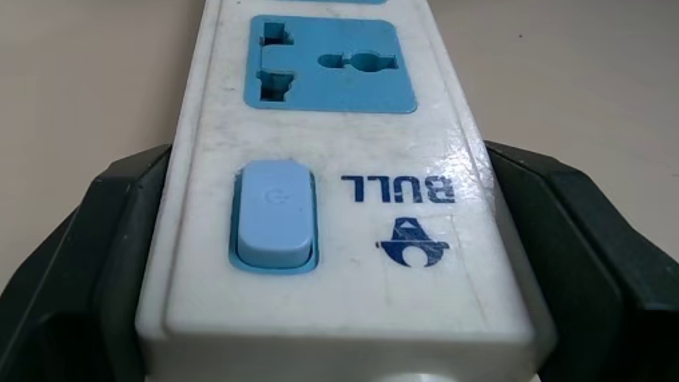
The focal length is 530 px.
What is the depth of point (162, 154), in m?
0.09
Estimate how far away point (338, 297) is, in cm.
7.0
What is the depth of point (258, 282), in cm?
7.1
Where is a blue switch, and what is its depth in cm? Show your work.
Position in the image: (274, 230)
Edges: (233, 217), (314, 217)
Size in pixels = 314 - 233 = 81 px
Real size ~ 1.2 cm
Distance = focal length * real size / size in pixels = 530 * 1.2 / 81 = 7.9 cm
